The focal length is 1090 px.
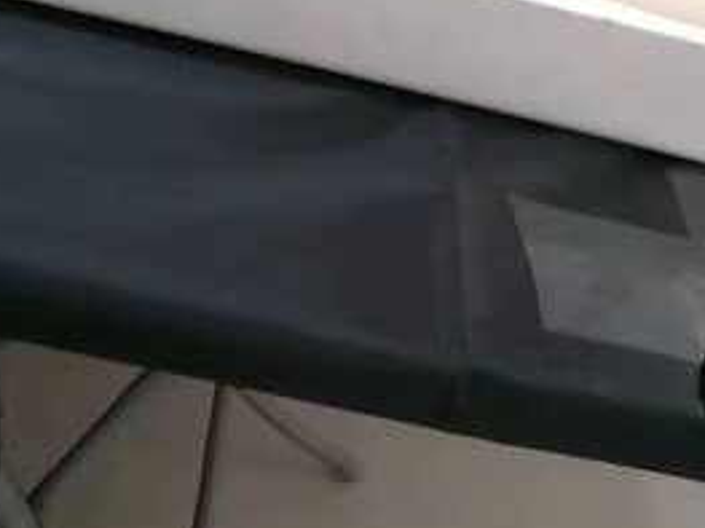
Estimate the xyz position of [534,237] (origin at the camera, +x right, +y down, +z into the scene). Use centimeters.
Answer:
(4.2, -0.6, 25.4)

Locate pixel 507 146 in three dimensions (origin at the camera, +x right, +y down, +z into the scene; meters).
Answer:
(0.040, -0.031, 0.287)

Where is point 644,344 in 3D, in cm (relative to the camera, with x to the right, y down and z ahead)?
(6.1, 1.7, 23.0)

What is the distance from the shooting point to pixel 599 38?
0.918 ft

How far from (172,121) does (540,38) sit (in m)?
0.097

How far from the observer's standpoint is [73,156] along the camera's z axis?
0.232 metres

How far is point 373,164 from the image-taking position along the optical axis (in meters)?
0.261

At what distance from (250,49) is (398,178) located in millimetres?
58

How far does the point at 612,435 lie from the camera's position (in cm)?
21.5

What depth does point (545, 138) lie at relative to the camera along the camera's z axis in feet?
0.971

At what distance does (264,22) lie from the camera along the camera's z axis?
0.924 ft

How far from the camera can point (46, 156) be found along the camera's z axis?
23.0 centimetres

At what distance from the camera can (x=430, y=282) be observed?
0.229 metres

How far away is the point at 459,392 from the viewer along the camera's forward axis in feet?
0.679

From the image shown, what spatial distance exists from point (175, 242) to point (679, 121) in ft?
0.473
